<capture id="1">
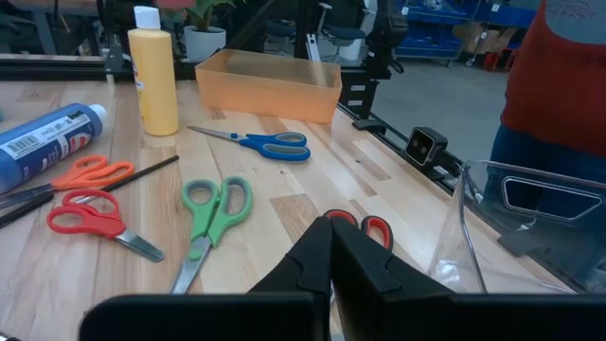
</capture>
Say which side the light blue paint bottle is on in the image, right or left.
Left
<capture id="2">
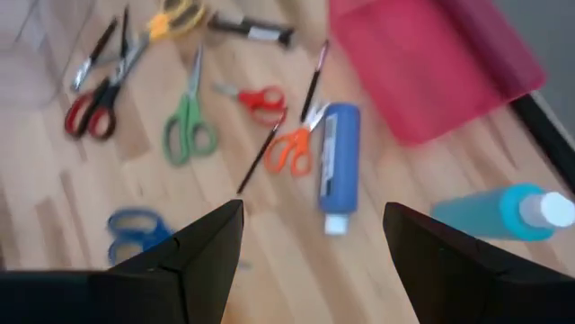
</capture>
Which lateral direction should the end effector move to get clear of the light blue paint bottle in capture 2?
Left
